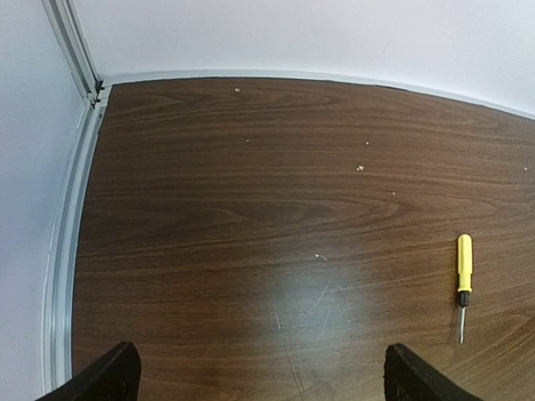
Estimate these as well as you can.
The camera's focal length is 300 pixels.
Only counting the approach direction, the screwdriver is forward of the fingertip plane by 0.23 meters.
Compared with the fingertips, the screwdriver sits off to the side by 0.28 meters to the right.
